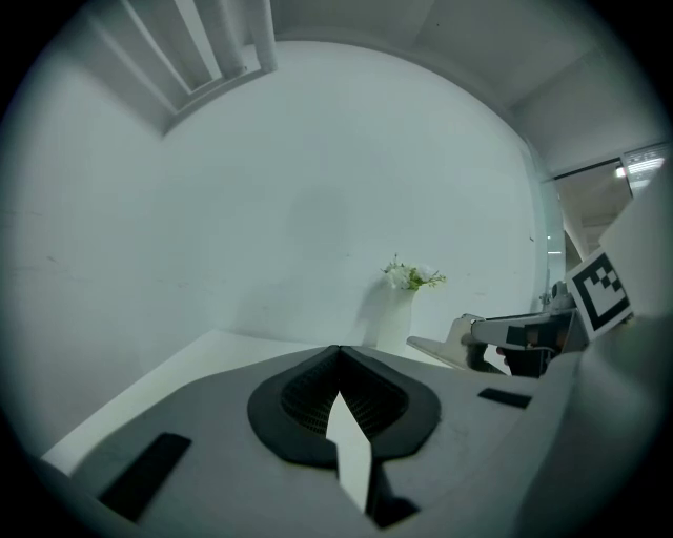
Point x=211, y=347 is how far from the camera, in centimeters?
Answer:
roughly 35.6 cm
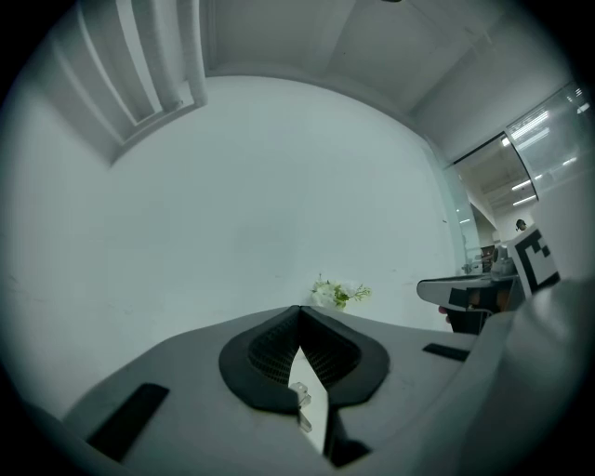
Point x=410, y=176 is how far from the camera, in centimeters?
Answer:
roughly 83.2 cm
